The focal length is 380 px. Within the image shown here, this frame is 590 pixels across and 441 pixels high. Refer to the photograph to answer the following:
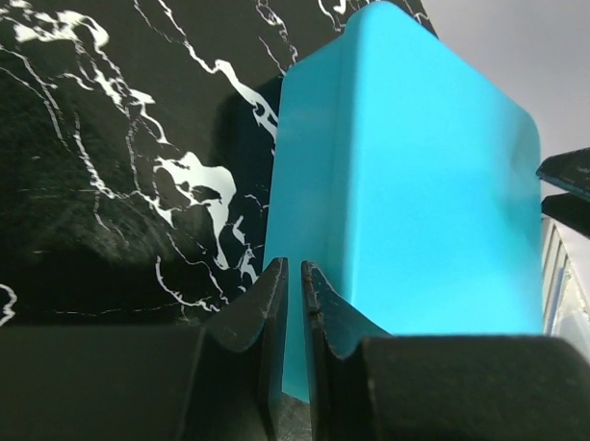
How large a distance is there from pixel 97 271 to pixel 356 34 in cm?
14.1

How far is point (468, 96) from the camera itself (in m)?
0.199

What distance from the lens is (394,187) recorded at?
0.154 m

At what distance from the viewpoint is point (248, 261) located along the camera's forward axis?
0.616 feet

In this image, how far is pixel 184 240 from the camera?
0.550 feet

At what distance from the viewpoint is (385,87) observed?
156 millimetres

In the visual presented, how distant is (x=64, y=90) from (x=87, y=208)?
0.045 m

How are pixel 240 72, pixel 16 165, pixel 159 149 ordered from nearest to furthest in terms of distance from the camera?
pixel 16 165 → pixel 159 149 → pixel 240 72

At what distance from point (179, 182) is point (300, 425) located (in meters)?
0.143

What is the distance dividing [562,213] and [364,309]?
0.213 metres

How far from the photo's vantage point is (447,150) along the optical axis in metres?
0.182

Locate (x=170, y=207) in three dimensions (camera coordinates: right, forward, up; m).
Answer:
(-0.054, 0.165, 0.006)

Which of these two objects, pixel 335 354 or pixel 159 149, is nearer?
pixel 335 354

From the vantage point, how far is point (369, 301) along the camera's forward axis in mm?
140

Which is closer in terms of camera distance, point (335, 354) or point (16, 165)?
point (335, 354)

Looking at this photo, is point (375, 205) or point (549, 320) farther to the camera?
point (549, 320)

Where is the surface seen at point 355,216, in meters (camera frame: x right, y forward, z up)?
(0.023, 0.141, 0.001)

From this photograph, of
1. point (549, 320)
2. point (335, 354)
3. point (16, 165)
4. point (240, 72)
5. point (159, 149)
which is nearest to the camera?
point (335, 354)

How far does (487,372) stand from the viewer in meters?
0.032

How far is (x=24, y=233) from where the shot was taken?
131mm

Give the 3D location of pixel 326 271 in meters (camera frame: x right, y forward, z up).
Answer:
(0.012, 0.144, -0.020)

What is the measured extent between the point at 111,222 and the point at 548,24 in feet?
1.241

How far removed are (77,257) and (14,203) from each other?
0.028m
